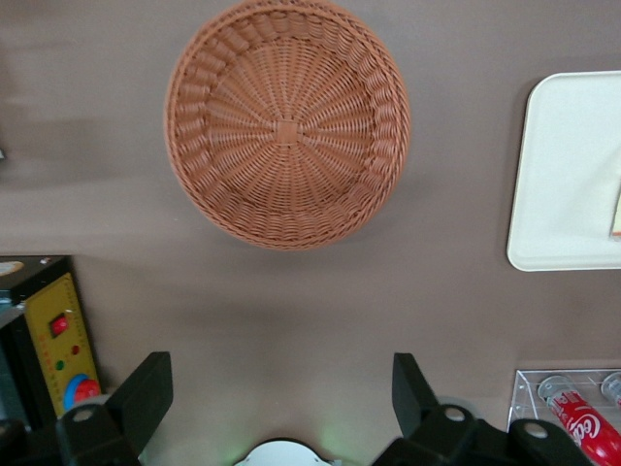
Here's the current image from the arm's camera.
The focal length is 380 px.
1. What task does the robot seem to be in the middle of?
Unclear; nothing is being held
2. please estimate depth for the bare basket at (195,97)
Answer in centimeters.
46.2 cm
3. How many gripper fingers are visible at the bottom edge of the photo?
Two
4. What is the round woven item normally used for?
It is normally used for holding things such as bread or fruit.
